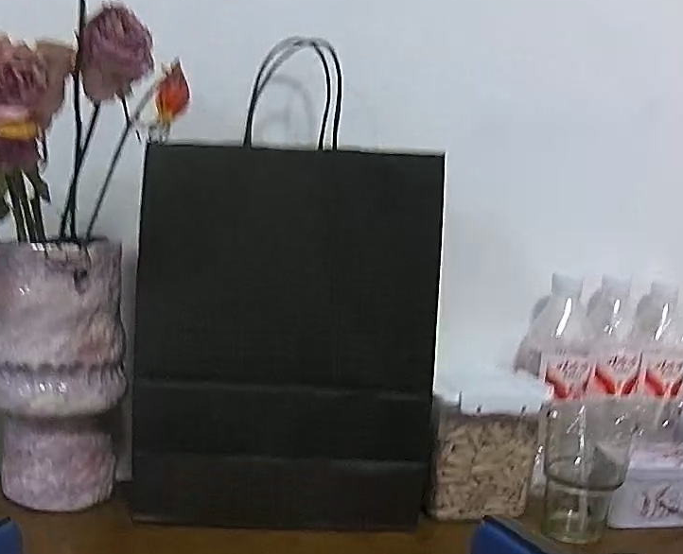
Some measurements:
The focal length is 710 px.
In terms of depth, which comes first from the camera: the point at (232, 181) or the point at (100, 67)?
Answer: point at (100, 67)
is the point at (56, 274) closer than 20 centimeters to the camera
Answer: no
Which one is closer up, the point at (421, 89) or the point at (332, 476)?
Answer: point at (332, 476)
